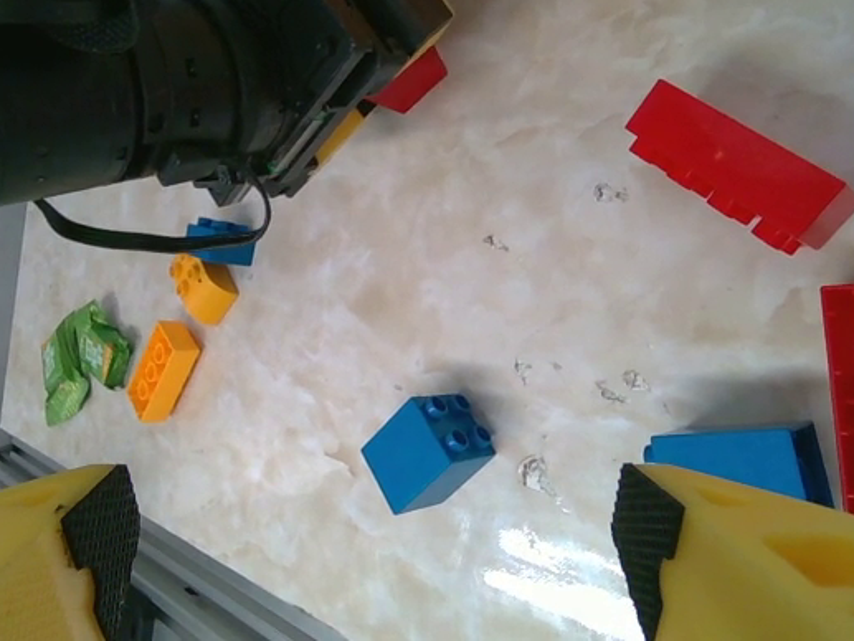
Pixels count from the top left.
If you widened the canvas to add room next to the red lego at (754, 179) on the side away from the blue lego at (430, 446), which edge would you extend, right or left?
right
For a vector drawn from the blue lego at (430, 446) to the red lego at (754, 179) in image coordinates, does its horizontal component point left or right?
right
